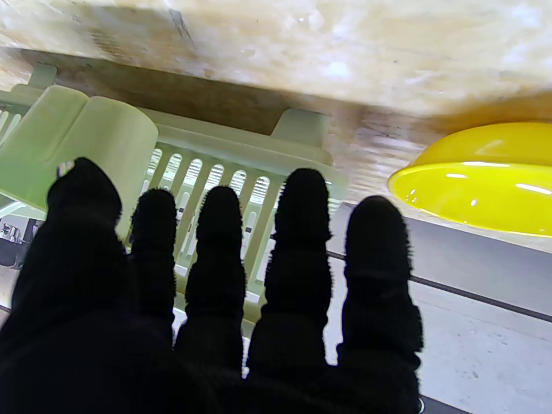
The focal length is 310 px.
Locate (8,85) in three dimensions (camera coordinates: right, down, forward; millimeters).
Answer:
(-431, -197, 445)

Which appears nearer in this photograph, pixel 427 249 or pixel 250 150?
pixel 250 150

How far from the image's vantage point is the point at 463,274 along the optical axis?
1.721ft

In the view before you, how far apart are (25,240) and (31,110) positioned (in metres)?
0.555

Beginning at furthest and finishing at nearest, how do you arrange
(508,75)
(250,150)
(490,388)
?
(490,388) → (250,150) → (508,75)

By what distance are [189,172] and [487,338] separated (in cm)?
49.9

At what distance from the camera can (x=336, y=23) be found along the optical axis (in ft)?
0.586

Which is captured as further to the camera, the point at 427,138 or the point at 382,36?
the point at 427,138

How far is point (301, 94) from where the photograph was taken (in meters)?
0.255

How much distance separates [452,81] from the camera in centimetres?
20.3

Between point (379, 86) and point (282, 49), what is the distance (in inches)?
2.71

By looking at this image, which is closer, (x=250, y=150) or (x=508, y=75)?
(x=508, y=75)

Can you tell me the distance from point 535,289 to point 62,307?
2.034ft

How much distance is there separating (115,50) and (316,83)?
17.9 centimetres

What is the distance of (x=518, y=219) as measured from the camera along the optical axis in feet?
0.888

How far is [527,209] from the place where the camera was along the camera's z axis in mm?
265

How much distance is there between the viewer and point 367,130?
28.4 cm

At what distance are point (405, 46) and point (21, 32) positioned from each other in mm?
334

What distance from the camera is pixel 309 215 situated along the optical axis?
11.3cm

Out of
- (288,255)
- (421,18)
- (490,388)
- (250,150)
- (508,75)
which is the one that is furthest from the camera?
(490,388)

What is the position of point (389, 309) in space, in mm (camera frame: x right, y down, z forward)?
(33, 31, 100)

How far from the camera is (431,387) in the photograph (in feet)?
1.648

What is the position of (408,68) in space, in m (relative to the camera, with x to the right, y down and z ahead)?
(0.075, -0.081, 0.199)
